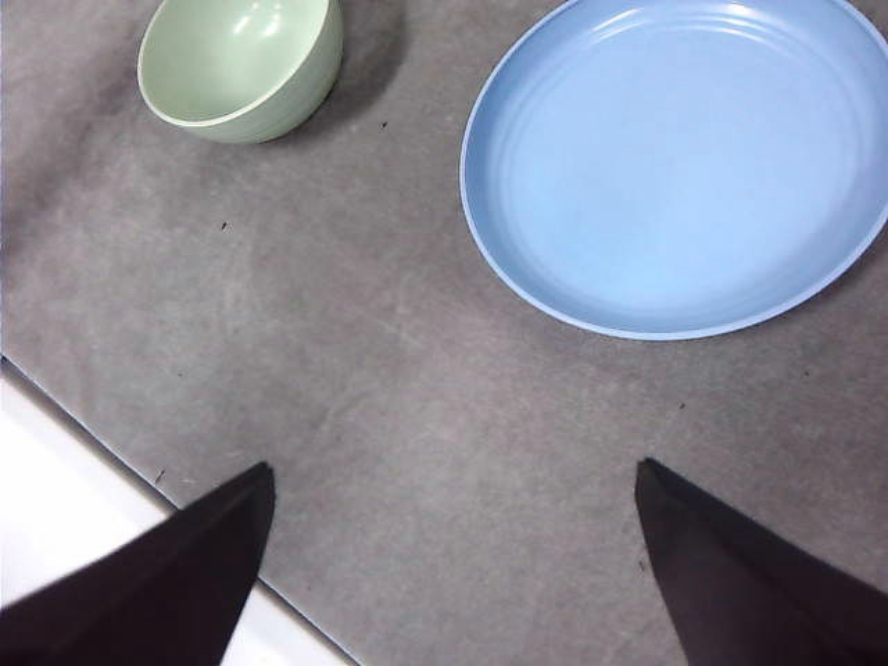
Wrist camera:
Q1. Distance and direction, both horizontal and vertical, from the gripper's aim to the bowl at (243, 65)? Answer in a sentence.
A1. Translate 14.9 cm to the left and 8.6 cm up.

Q2. Shift needed to aim at the plate at (676, 158), excluding any forward motion? Answer in a sentence.
A2. Translate 10.9 cm to the right and 3.9 cm up.

Q3. fingertips to the bowl at (243, 65), forward component along the gripper's pointing direction only? Tell me briefly.
A3. Around 37.6 cm to go.

Q4. Forward gap along the gripper's axis between gripper tips and the plate at (676, 158)? Tell me briefly.
A4. Something like 21.7 cm.

